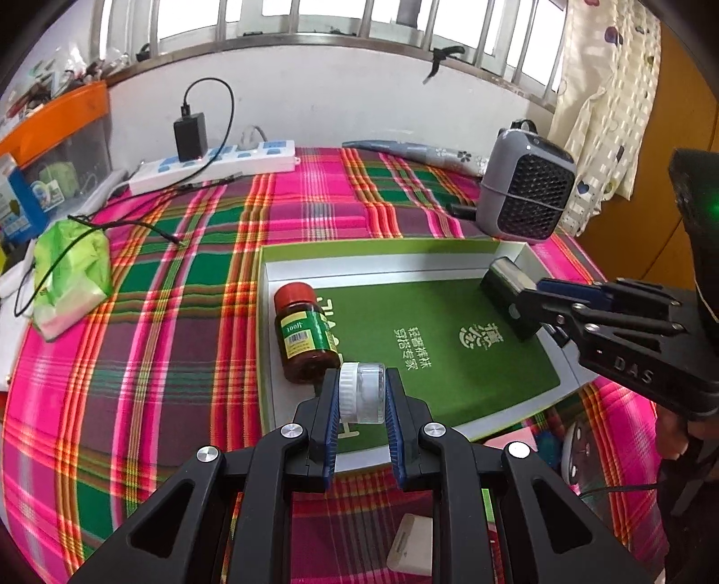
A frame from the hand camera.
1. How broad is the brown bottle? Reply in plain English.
About 0.029 m, judging by the image.
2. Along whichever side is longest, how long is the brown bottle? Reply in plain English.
About 0.061 m.
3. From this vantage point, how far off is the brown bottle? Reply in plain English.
0.136 m.
